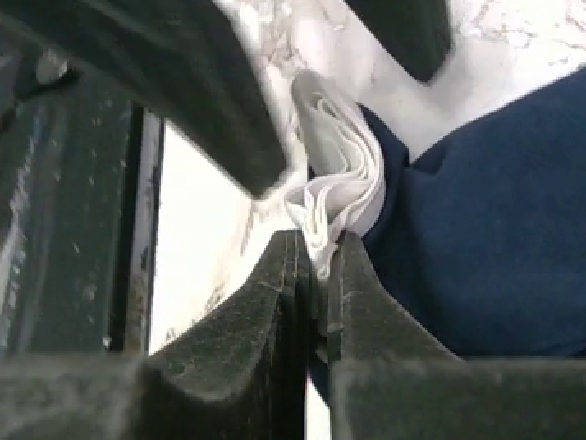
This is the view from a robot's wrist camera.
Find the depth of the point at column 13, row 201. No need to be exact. Depth: 32 cm.
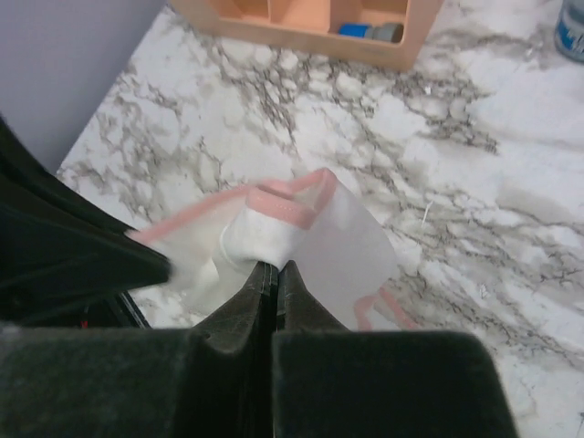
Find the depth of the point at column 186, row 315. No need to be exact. Depth: 42 cm.
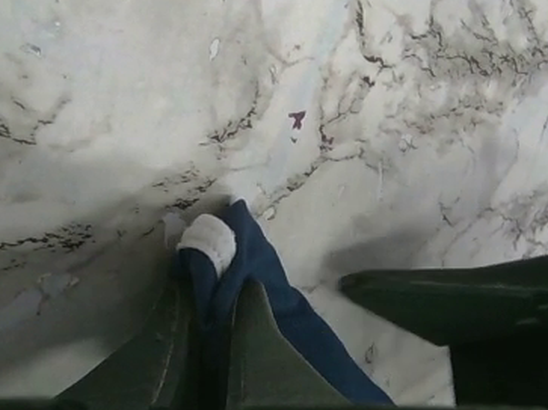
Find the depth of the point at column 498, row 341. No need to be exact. Depth: 23 cm.
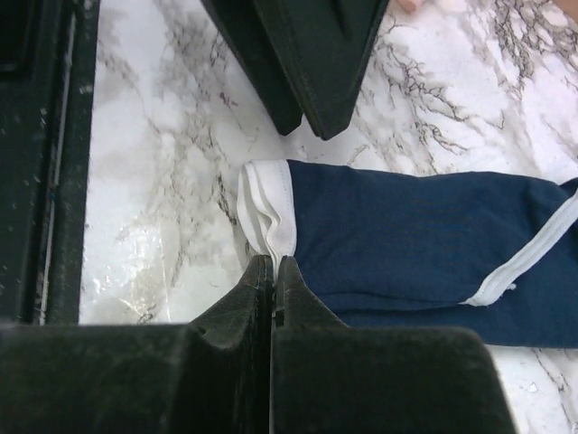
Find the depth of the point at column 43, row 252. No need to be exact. Depth: 17 cm.
